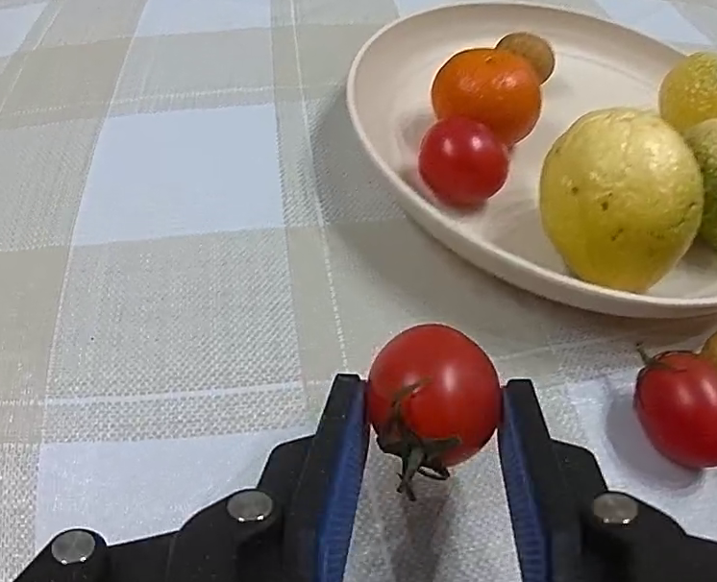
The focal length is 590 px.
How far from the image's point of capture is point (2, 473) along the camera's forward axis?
0.524 ft

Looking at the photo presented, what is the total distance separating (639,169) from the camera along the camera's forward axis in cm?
17.6

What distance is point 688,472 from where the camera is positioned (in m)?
0.170

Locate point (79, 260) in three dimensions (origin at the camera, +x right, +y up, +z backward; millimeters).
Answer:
(-112, 10, -217)

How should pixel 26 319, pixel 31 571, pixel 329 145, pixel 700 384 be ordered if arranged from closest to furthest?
pixel 31 571
pixel 700 384
pixel 26 319
pixel 329 145

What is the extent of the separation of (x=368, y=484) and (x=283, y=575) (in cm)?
9.9

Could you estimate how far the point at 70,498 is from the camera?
15.8 cm

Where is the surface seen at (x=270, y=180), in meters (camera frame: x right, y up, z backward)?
(-0.039, 0.047, -0.251)

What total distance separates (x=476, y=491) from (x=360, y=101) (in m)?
0.168

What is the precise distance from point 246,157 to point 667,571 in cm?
23.8

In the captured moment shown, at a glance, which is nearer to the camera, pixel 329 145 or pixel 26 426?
pixel 26 426

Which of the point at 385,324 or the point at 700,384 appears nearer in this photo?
the point at 700,384

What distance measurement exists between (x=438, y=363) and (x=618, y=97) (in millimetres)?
258

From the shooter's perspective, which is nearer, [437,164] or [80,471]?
[80,471]

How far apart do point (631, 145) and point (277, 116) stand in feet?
0.560

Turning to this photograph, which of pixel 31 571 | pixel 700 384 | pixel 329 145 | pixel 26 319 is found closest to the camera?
pixel 31 571

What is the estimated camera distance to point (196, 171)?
0.252 metres

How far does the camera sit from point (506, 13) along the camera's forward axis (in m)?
0.319

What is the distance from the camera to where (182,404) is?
183mm

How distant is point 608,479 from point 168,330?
6.11 inches

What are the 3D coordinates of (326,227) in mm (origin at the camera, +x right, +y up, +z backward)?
(-13, 25, -235)

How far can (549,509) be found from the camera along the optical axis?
3.17 inches

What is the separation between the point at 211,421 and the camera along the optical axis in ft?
0.590
